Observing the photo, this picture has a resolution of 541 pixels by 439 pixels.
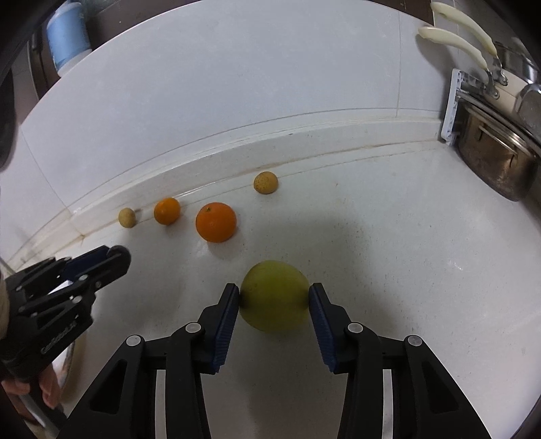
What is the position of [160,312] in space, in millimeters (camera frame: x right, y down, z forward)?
(-104, 74, 161)

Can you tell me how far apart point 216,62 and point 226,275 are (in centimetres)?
22.8

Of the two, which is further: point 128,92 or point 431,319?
point 128,92

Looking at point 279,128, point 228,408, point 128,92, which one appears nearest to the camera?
point 228,408

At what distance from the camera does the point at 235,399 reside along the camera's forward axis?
110 millimetres

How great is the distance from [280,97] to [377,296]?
9.55 inches

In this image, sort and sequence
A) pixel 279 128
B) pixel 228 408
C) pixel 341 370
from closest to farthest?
1. pixel 341 370
2. pixel 228 408
3. pixel 279 128

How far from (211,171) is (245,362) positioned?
0.741 feet

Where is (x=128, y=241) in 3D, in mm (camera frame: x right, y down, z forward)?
(-190, 12, 228)

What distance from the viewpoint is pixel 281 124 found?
24.6cm

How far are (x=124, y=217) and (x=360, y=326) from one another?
0.946 feet

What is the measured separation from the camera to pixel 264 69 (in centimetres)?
18.9

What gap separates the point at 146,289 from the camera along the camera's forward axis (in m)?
0.178

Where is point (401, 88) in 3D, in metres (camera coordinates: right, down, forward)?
(0.204, -0.229, 0.227)

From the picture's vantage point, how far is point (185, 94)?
0.187m

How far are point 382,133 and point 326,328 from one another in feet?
1.032

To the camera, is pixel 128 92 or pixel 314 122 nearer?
pixel 128 92

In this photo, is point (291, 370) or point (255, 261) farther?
point (255, 261)

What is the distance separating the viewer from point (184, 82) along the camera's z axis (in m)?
0.175

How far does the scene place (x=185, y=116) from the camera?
8.17 inches

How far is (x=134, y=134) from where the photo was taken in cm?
19.9

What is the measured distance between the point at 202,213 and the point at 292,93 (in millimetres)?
183

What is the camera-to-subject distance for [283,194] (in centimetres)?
23.7
